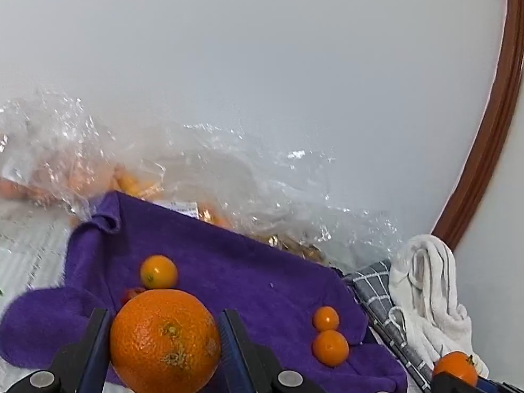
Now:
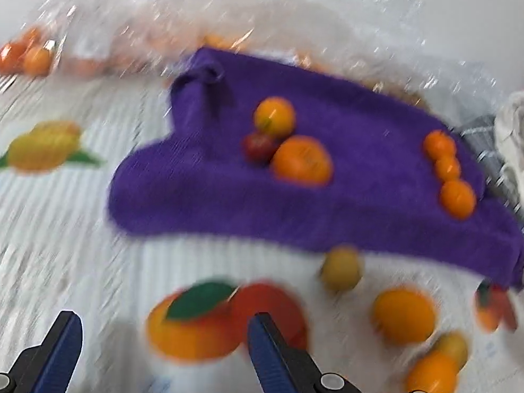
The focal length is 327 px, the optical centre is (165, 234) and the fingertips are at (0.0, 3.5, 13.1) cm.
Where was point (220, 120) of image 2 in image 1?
[109, 269]
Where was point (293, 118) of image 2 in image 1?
[174, 276]
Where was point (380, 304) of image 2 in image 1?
out of view
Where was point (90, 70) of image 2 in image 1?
[11, 193]
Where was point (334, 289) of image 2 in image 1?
out of view
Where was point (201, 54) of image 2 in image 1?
[108, 200]
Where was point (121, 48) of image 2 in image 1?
[39, 181]
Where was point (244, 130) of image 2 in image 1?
[129, 281]
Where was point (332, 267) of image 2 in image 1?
out of view
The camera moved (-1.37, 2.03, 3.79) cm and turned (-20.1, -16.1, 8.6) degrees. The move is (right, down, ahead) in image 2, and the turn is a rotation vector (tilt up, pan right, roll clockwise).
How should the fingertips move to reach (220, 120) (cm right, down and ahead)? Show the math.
Match in image 1: (109, 269)
Lens distortion: too large to triangulate
Depth by eye ≈ 25.0 cm
Right of the camera ≈ 4.5 cm
Down from the camera ≈ -9.2 cm
Offset = (right, down, depth) − fingertips = (4.5, -9.2, 25.0) − (0.0, 3.5, 13.1) = (4.5, -12.7, 11.9) cm
Is that point where the fingertips would close? no
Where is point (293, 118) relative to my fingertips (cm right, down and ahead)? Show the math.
Match in image 1: (174, 276)
Lens distortion: too large to triangulate
Depth by eye ≈ 23.3 cm
Right of the camera ≈ 10.1 cm
Down from the camera ≈ -9.2 cm
Offset = (right, down, depth) − fingertips = (10.1, -9.2, 23.3) − (0.0, 3.5, 13.1) = (10.1, -12.7, 10.2) cm
Is that point where the fingertips would close? no
